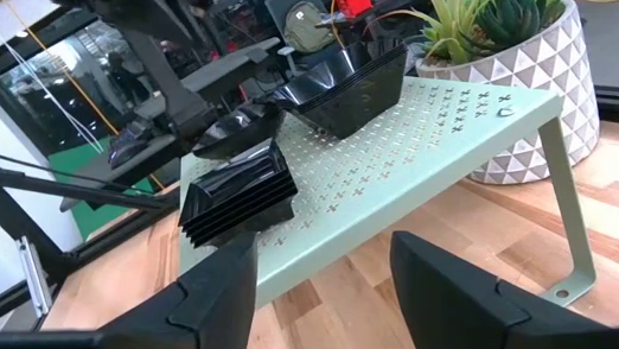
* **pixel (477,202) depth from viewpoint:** 361 mm
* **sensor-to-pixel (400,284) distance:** 99 mm
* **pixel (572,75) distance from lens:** 309 mm
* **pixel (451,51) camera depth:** 327 mm
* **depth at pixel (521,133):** 193 mm
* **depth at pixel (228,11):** 3516 mm
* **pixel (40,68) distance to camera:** 3294 mm
